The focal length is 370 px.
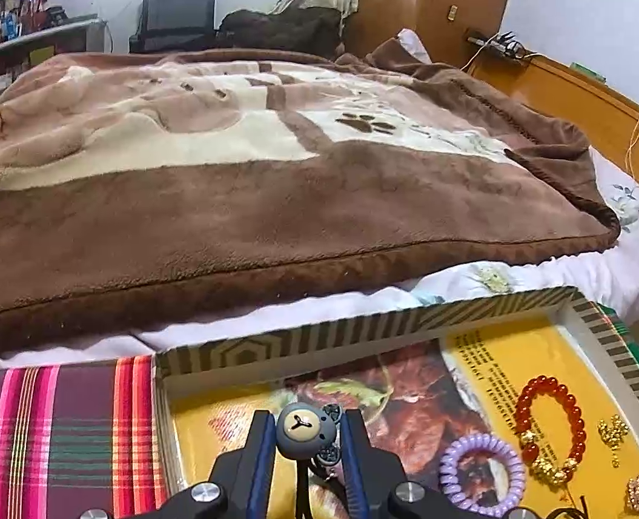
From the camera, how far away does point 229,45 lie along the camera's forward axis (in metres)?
1.747

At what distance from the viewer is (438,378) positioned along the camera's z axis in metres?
0.210

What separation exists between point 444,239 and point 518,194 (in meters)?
0.370

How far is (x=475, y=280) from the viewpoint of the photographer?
0.376 meters

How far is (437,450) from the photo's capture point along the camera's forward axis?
16.9 centimetres

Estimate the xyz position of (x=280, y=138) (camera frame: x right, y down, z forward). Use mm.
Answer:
(-62, -198, 585)

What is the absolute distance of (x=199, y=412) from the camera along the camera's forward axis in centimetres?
16.8

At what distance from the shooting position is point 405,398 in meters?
0.195

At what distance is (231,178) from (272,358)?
0.324 meters

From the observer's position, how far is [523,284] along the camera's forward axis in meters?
0.405

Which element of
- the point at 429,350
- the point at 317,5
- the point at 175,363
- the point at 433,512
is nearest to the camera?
the point at 433,512

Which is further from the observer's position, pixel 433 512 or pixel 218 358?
pixel 218 358

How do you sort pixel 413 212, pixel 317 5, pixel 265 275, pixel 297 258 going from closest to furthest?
1. pixel 265 275
2. pixel 297 258
3. pixel 413 212
4. pixel 317 5

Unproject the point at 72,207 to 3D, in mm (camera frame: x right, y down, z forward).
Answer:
(-273, -70, 349)

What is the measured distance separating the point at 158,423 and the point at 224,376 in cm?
4.8

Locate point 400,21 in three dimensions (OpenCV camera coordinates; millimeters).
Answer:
(416, -1266, 1630)

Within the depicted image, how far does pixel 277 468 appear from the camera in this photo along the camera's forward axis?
0.495 feet

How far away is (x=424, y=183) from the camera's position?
57.5cm

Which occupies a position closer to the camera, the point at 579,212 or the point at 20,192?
the point at 20,192

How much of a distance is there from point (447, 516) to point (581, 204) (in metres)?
0.928

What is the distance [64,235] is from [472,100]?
1357mm

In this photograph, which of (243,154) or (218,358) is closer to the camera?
(218,358)

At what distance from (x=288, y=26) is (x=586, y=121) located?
1.569 metres
